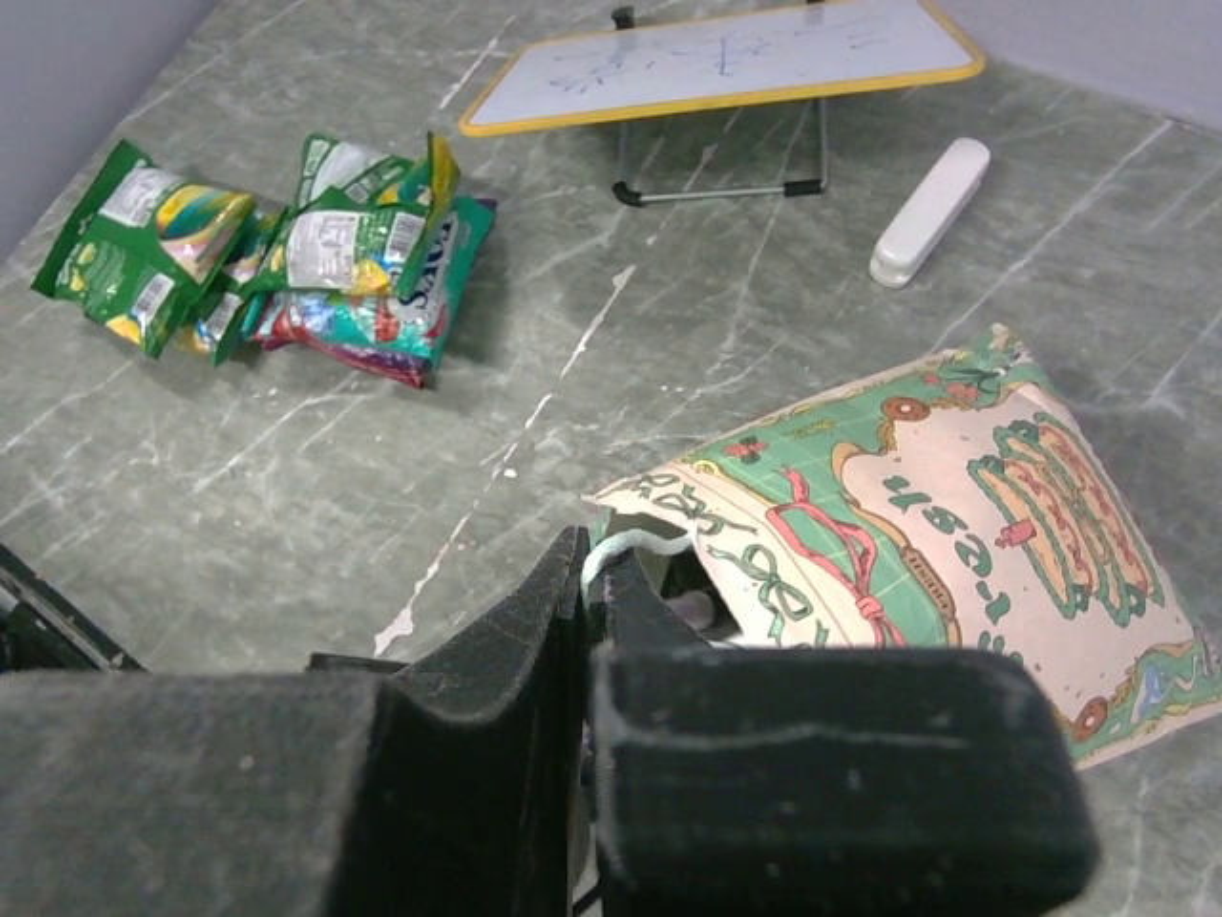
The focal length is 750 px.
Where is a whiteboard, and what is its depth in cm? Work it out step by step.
Position in the image: (726, 58)
Edge pixels: (489, 89), (959, 33)
Size in the image = √((959 − 489)² + (89 − 33)²) = 473 px
Actual size ≈ 29.6 cm
Distance = focal length × actual size / size in the image = 750 × 29.6 / 473 = 46.9 cm
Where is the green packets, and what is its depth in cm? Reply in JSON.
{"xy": [289, 251], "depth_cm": 50.2}
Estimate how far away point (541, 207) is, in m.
0.577
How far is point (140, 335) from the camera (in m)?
0.533
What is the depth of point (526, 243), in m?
0.570
